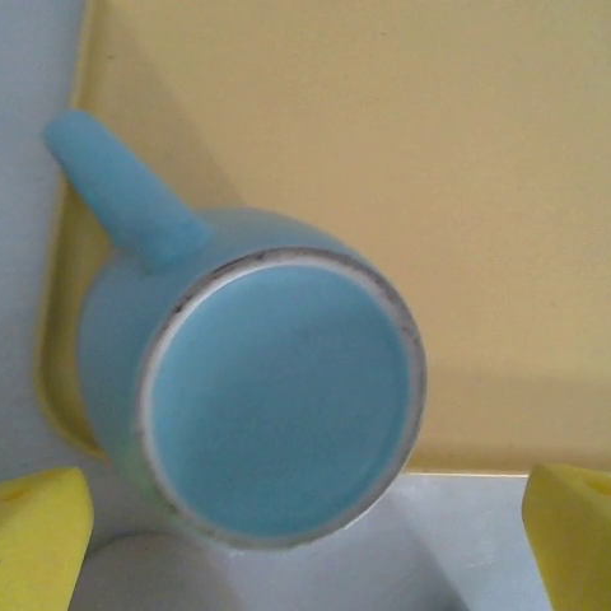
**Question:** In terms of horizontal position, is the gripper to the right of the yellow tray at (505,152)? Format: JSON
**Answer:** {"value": false}

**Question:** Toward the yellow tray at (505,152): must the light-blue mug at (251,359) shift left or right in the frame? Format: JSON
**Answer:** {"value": "right"}

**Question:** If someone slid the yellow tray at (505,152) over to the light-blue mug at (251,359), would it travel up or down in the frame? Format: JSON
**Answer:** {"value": "down"}

